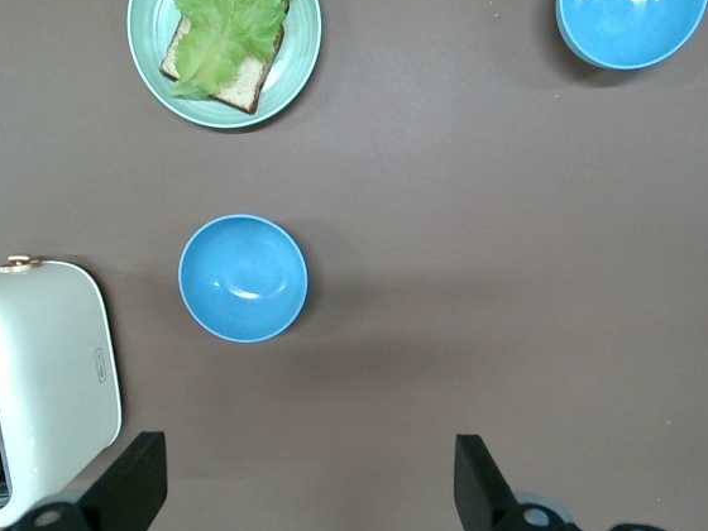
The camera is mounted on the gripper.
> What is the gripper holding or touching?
The gripper isn't holding anything.
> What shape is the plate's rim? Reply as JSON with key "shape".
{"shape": "round"}
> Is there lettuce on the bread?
Yes, a green lettuce leaf lies on the bread.
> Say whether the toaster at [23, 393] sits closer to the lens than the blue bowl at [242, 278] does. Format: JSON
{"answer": true}
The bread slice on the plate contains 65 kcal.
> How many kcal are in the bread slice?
65 kcal
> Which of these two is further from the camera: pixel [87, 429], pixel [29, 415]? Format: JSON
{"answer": "pixel [87, 429]"}
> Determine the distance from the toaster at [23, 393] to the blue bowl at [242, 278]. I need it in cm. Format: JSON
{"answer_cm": 22.8}
